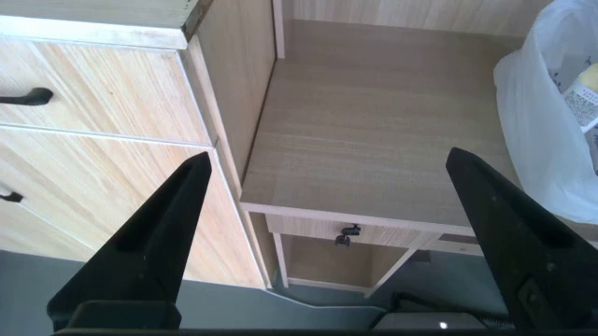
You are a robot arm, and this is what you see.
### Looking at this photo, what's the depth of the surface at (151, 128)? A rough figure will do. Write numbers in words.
thirty-four centimetres

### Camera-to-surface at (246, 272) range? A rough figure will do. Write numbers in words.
eighty-four centimetres

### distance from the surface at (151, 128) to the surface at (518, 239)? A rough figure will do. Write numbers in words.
thirty-four centimetres

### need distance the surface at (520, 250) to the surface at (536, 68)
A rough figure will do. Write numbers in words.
forty-six centimetres

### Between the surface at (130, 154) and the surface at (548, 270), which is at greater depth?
the surface at (130, 154)

